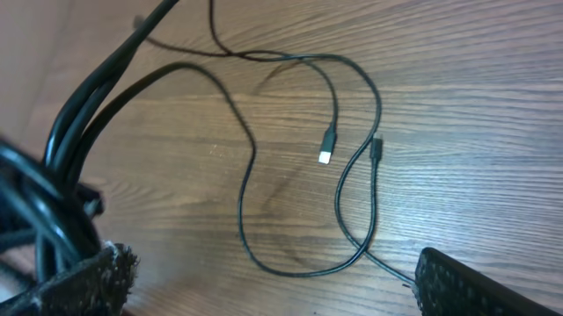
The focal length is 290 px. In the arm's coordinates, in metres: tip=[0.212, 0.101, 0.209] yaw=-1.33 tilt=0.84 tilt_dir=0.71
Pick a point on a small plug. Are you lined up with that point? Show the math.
Small plug: at (329, 140)
Going straight down, the gripper lands at: (379, 250)
Error right in the image ≈ -0.045 m
Error up in the image ≈ 0.124 m
Image right, in the arm's axes = (cos(yaw), sin(yaw)) = (cos(-1.33), sin(-1.33)) = (0.238, -0.971)
Image up, in the arm's axes = (-sin(yaw), cos(yaw)) = (0.971, 0.238)
Move = error right · image right + error up · image up = -0.045 · (0.238, -0.971) + 0.124 · (0.971, 0.238) = (0.110, 0.073) m
Goal = tip + move = (0.212, 0.101) + (0.110, 0.073) = (0.322, 0.174) m
Length of the move = √(0.110² + 0.073²) = 0.132 m
Lined up (within 0.02 m)? 0.132 ≥ 0.02, so no
